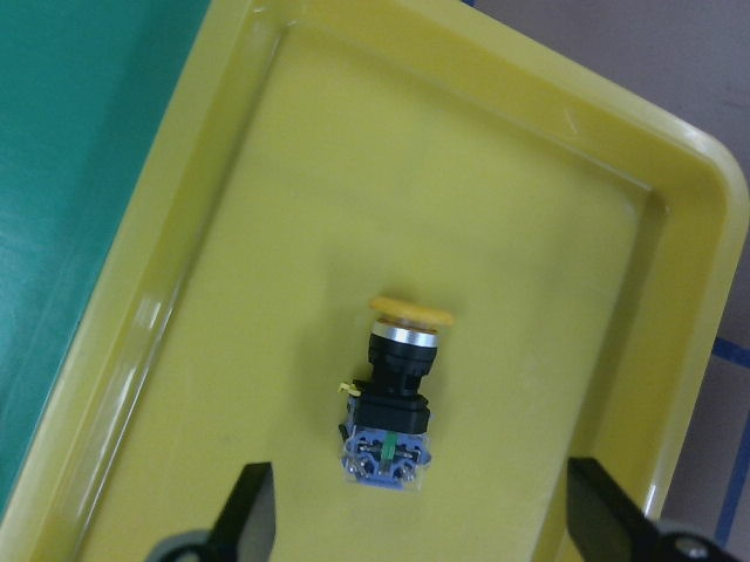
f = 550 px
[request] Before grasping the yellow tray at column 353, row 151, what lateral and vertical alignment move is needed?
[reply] Left: 23 millimetres; up: 106 millimetres.
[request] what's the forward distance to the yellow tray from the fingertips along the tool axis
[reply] ~98 millimetres.
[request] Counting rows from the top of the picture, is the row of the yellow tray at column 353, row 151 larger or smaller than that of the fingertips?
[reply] Smaller.
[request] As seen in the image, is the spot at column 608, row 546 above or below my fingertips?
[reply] Below.
